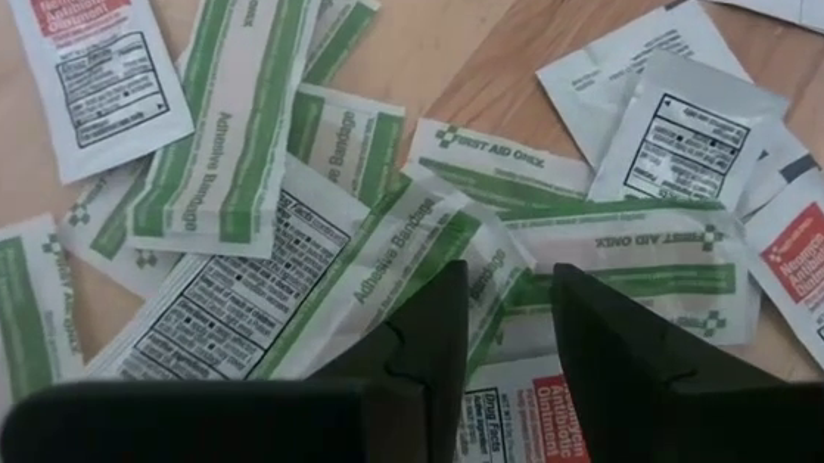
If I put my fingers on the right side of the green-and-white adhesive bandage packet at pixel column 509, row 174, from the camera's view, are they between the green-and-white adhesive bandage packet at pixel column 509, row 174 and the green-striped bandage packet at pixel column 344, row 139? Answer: no
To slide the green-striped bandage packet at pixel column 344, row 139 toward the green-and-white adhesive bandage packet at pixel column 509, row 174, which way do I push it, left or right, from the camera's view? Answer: right
